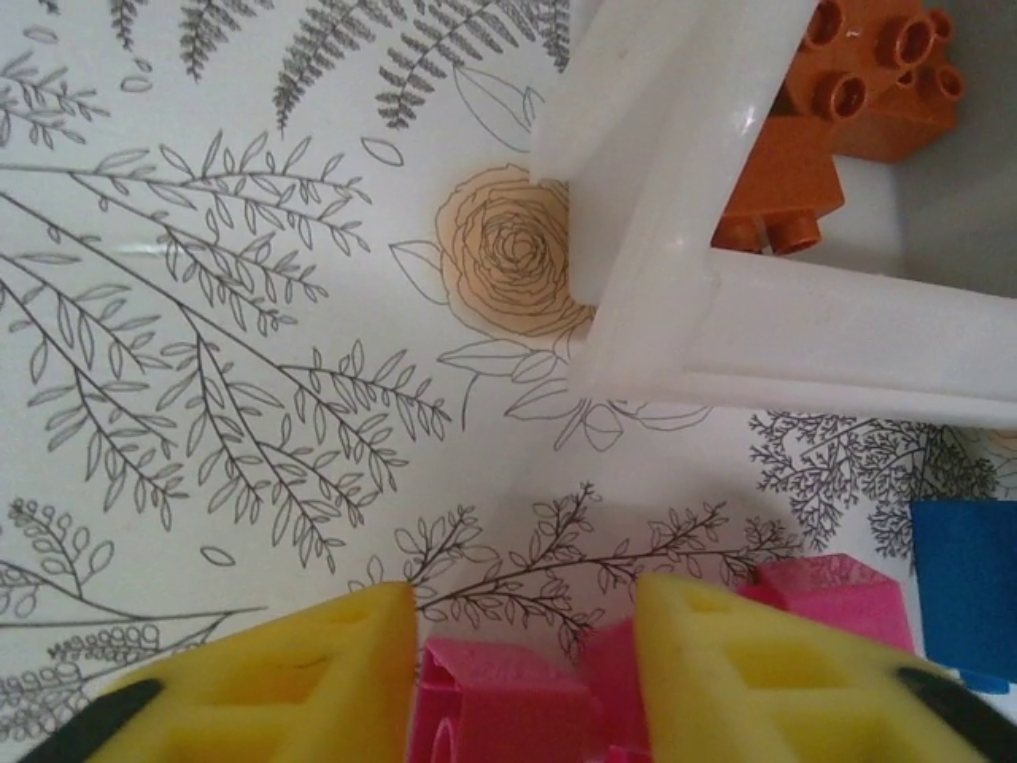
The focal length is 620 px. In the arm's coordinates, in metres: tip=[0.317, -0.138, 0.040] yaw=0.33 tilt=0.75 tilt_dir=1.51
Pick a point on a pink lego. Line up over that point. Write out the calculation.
Pink lego: pixel (509, 700)
Spot straight below the gripper: (478, 593)
Offset right in the picture ~ -0.004 m
Offset up in the picture ~ -0.011 m
Picture right, in the arm's axes = (cos(yaw), sin(yaw)) = (cos(0.33), sin(0.33)) = (0.946, 0.324)
Picture up, in the arm's axes = (-sin(yaw), cos(yaw)) = (-0.324, 0.946)
Move = offset right * picture right + offset up * picture up = -0.004 * (0.946, 0.324) + (-0.011) * (-0.324, 0.946) = (0.000, -0.012) m
New position = tip + move = (0.317, -0.138) + (0.000, -0.012) = (0.317, -0.150) m
Distance to move = sqrt(0.000**2 + (-0.012)**2) = 0.012 m
Lined up to begin with (within 0.02 m)? 0.012 < 0.02, so yes
